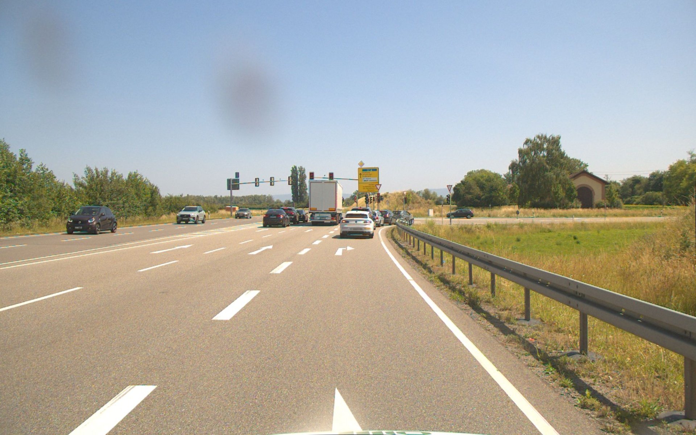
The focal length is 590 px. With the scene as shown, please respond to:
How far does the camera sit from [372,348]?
653 cm

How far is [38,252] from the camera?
2040 centimetres

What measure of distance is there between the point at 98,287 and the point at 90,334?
178 inches

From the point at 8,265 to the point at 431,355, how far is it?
13.7 metres

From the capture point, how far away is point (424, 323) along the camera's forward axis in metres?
7.98

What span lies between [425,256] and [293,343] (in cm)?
1300

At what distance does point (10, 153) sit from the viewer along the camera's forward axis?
131ft

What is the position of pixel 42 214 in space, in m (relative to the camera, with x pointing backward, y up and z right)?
(-39.04, -0.05, -20.77)

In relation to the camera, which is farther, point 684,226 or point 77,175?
point 77,175

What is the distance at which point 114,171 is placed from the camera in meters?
55.3

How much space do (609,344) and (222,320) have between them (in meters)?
4.95

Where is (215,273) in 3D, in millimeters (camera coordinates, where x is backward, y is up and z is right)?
(-14067, -1351, -3325)

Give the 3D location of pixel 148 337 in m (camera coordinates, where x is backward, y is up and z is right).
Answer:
(-7.05, -1.41, -2.48)

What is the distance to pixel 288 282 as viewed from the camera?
12.3 meters

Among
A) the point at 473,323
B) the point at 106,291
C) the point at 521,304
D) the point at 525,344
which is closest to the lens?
the point at 525,344

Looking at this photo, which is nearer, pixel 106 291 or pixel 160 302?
pixel 160 302

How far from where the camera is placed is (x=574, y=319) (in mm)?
8221

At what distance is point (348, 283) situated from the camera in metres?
12.4

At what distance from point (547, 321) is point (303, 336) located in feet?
11.6

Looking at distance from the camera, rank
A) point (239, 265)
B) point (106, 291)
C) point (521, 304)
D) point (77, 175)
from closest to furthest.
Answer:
point (521, 304)
point (106, 291)
point (239, 265)
point (77, 175)

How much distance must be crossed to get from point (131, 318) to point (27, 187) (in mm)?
33404

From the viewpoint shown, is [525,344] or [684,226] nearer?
[525,344]

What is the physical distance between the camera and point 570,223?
2840 inches
